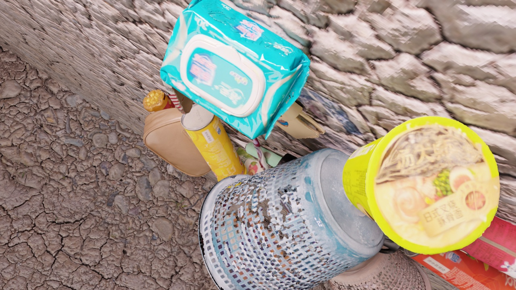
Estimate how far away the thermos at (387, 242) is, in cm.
65.7
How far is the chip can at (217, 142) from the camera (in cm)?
77.6
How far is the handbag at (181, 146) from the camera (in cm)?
85.3
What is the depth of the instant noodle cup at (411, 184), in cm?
35.6
